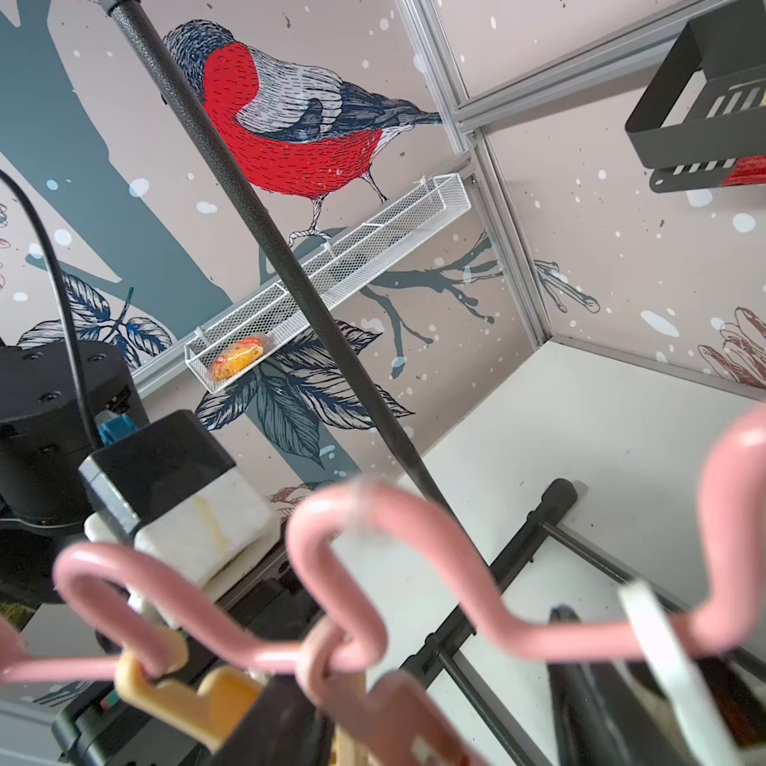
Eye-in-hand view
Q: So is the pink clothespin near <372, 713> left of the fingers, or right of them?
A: Left, no doubt.
